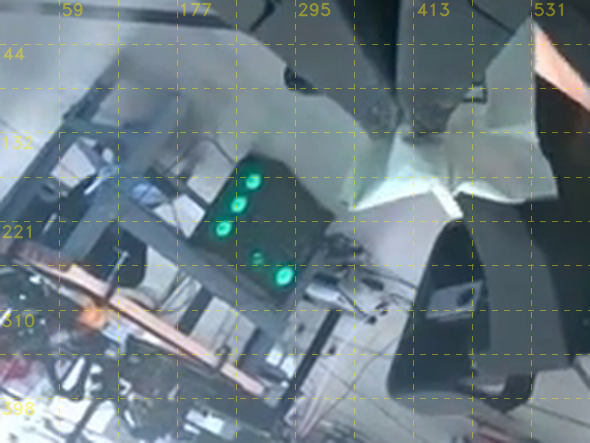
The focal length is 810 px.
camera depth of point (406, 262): 3.77 meters
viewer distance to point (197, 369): 3.94 meters
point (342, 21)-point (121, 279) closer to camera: point (342, 21)
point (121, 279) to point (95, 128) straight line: 0.67 meters
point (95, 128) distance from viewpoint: 3.65 meters
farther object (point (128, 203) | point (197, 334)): point (197, 334)
